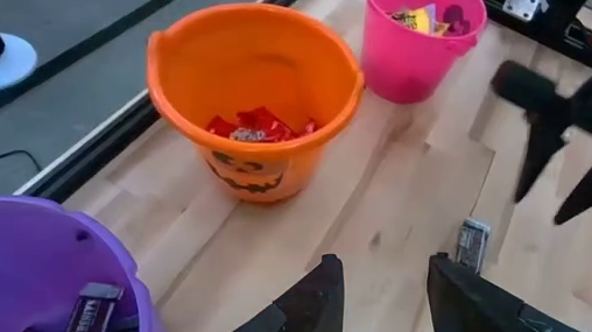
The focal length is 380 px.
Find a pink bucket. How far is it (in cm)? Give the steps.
Pixel: (410, 57)
Opposite edges: (363, 47), (470, 47)
Size in pixels = 470 - 363 = 107 px
Physical size ≈ 12.8 cm
Distance = focal length × physical size / size in pixels = 380 × 12.8 / 107 = 45.5 cm
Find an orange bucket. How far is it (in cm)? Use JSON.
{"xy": [247, 56], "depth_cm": 36.7}
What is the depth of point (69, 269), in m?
0.279
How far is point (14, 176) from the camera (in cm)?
120.8
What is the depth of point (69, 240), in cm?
24.7
